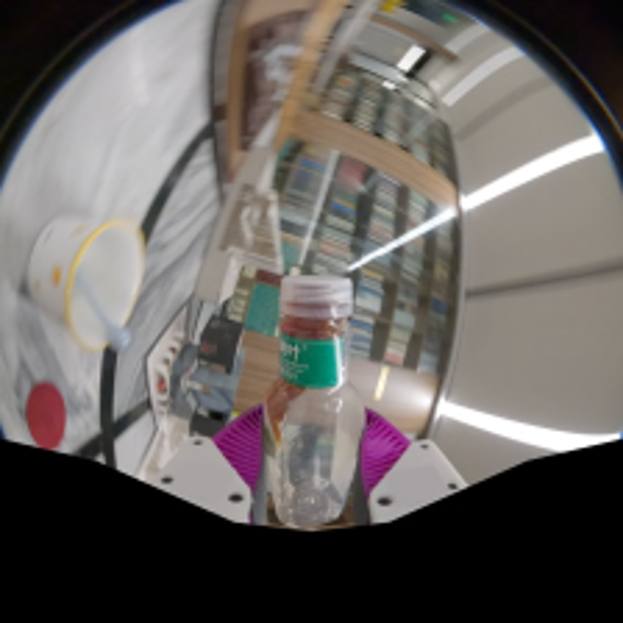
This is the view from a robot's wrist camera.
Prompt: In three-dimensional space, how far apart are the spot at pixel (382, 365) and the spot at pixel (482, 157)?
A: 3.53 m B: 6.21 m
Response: A

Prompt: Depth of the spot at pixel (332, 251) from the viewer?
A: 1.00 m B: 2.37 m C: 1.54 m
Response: B

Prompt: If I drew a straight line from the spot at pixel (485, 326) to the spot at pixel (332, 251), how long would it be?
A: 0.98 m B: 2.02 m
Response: B

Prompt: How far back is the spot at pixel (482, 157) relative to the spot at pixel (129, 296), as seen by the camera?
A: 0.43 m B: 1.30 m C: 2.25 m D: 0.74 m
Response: C

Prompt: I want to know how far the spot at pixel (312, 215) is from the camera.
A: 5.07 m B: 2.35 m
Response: B

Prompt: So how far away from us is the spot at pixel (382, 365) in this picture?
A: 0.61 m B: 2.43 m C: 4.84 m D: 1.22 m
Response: B

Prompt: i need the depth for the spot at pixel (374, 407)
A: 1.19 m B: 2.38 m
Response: B

